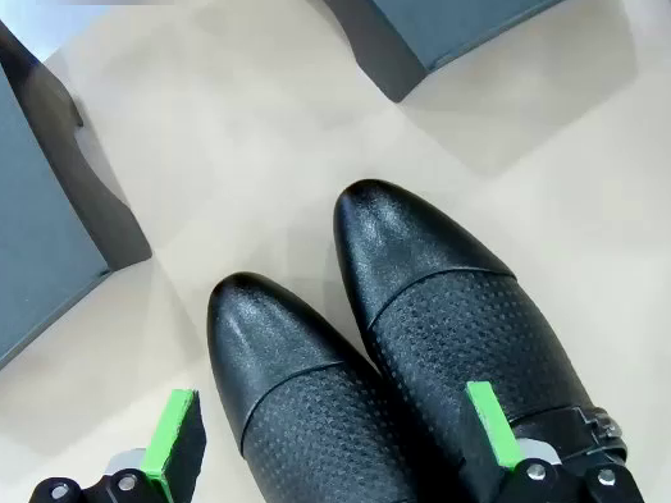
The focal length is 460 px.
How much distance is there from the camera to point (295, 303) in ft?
0.742

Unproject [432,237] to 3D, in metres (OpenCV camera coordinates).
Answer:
(0.045, -0.007, 0.212)

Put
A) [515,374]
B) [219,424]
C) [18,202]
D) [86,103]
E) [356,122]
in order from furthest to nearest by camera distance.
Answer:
1. [86,103]
2. [356,122]
3. [219,424]
4. [18,202]
5. [515,374]

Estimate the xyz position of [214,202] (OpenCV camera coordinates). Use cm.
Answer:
(-7.2, -2.9, 27.0)

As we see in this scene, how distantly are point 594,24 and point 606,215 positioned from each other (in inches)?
5.63

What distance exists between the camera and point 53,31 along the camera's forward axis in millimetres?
310

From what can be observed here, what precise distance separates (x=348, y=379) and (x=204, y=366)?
9.8 centimetres

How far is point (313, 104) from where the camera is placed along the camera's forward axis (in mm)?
274

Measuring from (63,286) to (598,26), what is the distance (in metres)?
0.374

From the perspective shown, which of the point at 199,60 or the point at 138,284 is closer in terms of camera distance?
the point at 138,284

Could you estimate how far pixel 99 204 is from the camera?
0.243m

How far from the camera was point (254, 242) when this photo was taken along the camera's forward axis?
0.864 feet

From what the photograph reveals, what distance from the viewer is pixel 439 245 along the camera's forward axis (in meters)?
0.211

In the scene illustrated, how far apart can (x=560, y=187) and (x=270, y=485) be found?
227 mm

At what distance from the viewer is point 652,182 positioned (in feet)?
0.807

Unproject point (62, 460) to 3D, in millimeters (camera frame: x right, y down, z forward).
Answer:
(-185, 139, 253)

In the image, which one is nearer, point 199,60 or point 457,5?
point 457,5

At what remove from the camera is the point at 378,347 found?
0.206 meters

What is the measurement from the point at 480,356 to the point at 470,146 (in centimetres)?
13.3

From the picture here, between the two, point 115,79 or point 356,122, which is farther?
point 115,79

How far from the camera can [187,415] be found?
125mm

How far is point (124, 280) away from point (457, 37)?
0.769 feet

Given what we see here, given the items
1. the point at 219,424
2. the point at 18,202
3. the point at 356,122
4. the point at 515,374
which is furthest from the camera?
the point at 356,122
